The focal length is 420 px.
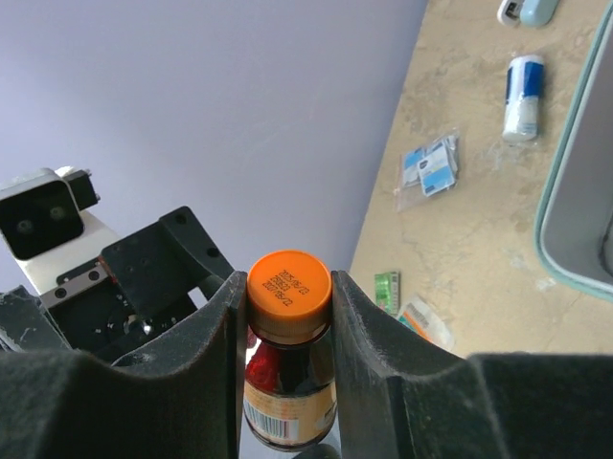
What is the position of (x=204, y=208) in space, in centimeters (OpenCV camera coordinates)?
(-15.1, -3.0, 61.0)

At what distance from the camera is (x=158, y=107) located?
0.56 metres

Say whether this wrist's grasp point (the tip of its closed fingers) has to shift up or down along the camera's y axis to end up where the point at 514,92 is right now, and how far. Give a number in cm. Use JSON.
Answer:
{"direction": "up", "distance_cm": 15.4}

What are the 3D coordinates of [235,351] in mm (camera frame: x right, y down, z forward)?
(-19, 32, 109)

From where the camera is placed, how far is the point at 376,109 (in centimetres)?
67.2

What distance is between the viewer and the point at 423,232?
545 mm

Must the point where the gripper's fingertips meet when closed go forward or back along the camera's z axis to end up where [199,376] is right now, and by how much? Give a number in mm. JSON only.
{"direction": "back", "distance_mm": 78}

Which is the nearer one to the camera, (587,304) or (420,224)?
(587,304)

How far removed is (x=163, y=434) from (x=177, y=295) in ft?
0.66

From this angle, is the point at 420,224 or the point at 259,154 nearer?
the point at 420,224

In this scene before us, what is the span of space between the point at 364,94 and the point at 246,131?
19.9 centimetres

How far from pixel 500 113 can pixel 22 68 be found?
22.02 inches

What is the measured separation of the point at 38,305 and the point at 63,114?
0.39 meters

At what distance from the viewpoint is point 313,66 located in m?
0.62

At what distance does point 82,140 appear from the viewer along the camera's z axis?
1.736 feet

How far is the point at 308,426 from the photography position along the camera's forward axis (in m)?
0.15

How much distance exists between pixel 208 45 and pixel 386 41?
0.28 metres

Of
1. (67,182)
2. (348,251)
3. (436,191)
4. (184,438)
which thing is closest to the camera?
(184,438)

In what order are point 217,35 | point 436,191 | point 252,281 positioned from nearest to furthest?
point 252,281, point 436,191, point 217,35

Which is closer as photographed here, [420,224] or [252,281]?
[252,281]

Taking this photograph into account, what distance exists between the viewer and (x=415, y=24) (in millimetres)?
658

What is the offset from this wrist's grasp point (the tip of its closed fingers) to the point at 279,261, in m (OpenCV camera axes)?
(-0.004, -0.007, -0.008)

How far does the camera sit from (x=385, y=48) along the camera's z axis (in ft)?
2.14

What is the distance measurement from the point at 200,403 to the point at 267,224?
1.915 feet

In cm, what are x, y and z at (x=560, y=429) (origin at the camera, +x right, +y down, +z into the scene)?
(1.9, 1.5, 3.1)

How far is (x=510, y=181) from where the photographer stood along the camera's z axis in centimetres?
44.0

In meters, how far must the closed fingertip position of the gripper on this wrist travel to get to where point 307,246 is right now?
0.54
